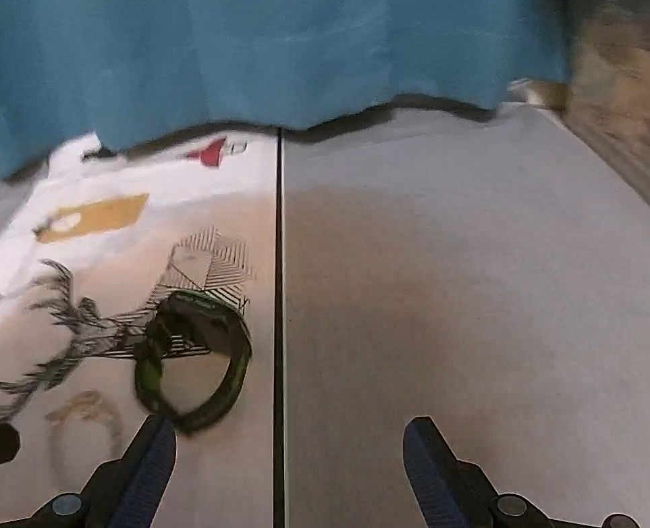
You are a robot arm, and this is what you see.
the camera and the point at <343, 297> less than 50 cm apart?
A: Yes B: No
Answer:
A
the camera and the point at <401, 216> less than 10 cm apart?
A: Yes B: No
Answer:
B
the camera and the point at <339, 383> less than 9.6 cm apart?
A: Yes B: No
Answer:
B
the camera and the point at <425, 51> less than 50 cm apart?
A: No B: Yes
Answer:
B
